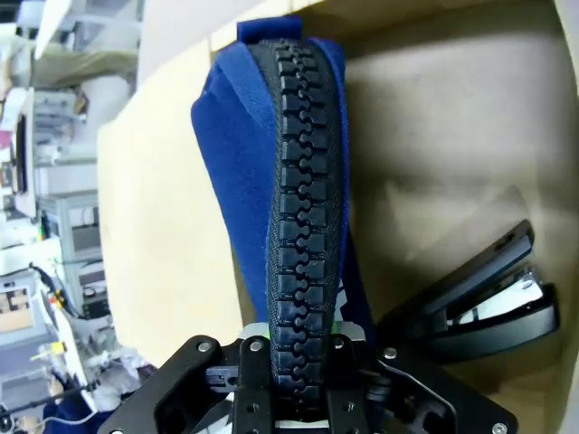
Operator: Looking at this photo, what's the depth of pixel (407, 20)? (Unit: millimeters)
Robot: ~168 mm
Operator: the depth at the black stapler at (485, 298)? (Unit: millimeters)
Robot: ~156 mm
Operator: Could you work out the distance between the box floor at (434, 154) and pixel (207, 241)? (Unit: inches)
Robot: ~5.7 in
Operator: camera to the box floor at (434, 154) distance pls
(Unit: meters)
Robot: ~0.183 m
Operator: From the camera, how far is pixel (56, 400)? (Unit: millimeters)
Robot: ~1470 mm
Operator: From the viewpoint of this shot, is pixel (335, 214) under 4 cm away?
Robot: no
